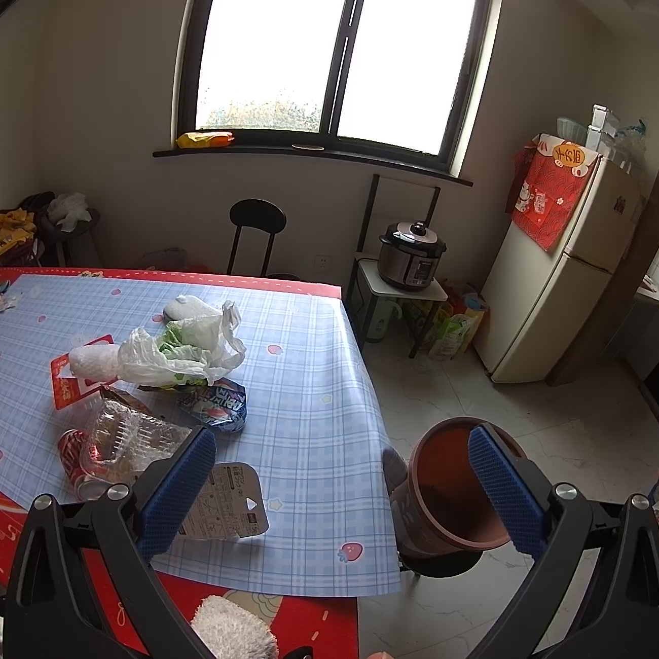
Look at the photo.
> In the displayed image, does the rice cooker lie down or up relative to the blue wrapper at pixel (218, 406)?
Up.
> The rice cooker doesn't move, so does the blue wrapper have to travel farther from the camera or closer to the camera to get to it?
Farther.
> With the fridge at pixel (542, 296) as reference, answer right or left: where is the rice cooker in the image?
Left.
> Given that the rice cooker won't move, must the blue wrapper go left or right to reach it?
Right.
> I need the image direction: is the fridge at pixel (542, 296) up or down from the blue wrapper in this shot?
Up.
